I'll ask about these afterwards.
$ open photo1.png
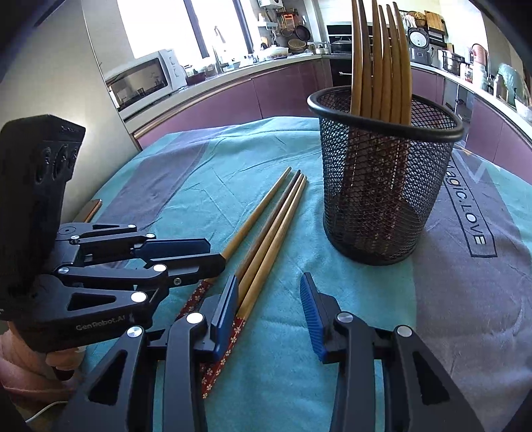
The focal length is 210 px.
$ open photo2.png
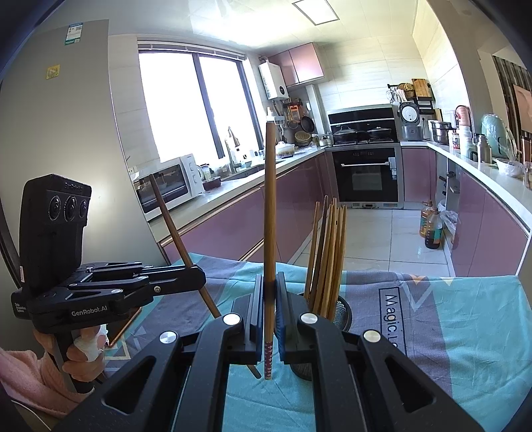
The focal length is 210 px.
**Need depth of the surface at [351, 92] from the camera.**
202.6 cm

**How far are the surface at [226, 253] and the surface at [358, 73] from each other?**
263.7 cm

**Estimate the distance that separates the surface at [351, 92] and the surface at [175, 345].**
289.8 cm

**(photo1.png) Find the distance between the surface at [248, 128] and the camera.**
30.1 cm

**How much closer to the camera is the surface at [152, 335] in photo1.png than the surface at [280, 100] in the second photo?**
218.3 cm

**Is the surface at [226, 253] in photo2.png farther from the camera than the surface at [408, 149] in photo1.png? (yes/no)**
yes

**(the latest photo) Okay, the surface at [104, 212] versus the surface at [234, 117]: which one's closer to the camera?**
the surface at [104, 212]

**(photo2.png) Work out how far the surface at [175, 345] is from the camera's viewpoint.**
5.9 cm

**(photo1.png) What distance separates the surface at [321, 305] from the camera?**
8.6 cm

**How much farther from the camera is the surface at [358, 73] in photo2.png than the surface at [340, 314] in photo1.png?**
175.1 cm

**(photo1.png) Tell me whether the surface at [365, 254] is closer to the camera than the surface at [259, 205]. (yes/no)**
yes

